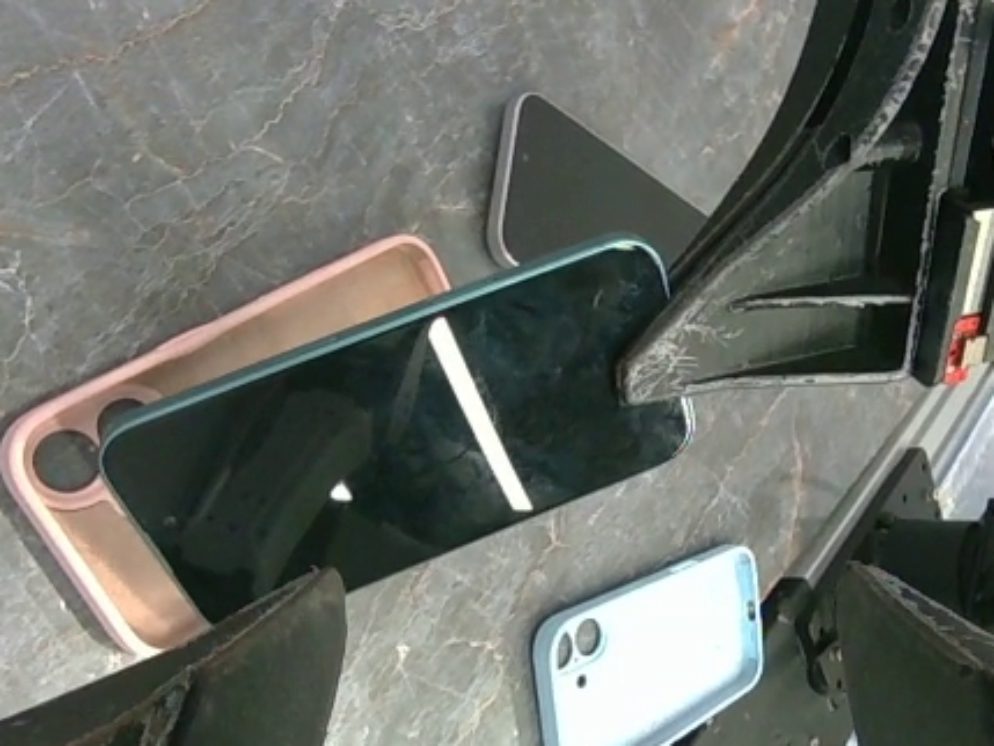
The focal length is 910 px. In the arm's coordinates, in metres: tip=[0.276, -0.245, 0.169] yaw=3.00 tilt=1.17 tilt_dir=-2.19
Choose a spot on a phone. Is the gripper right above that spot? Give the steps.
Phone: pixel (390, 436)
Going straight down, the gripper lands at: (246, 573)
Offset right in the picture ≈ 0.021 m
Offset up in the picture ≈ 0.034 m
Picture right, in the arm's axes = (cos(yaw), sin(yaw)) = (cos(3.00), sin(3.00)) = (-0.990, 0.141)
Picture up, in the arm's axes = (-sin(yaw), cos(yaw)) = (-0.141, -0.990)
Move = offset right × picture right + offset up × picture up = 0.021 × (-0.990, 0.141) + 0.034 × (-0.141, -0.990) = (-0.026, -0.031) m
Goal = tip + move = (0.276, -0.245) + (-0.026, -0.031) = (0.250, -0.276) m
Length of the move = √((-0.026)² + (-0.031)²) = 0.040 m
Lined up (within 0.02 m)? 0.040 ≥ 0.02, so no
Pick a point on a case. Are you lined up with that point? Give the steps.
Case: pixel (63, 501)
Going straight down, the gripper lands at: (246, 573)
Offset right in the picture ≈ -0.032 m
Offset up in the picture ≈ 0.019 m
Picture right, in the arm's axes = (cos(yaw), sin(yaw)) = (cos(3.00), sin(3.00)) = (-0.990, 0.141)
Picture up, in the arm's axes = (-sin(yaw), cos(yaw)) = (-0.141, -0.990)
Move = offset right × picture right + offset up × picture up = -0.032 × (-0.990, 0.141) + 0.019 × (-0.141, -0.990) = (0.029, -0.023) m
Goal = tip + move = (0.276, -0.245) + (0.029, -0.023) = (0.305, -0.268) m
Length of the move = √(0.029² + (-0.023)²) = 0.037 m
Lined up (within 0.02 m)? 0.037 ≥ 0.02, so no
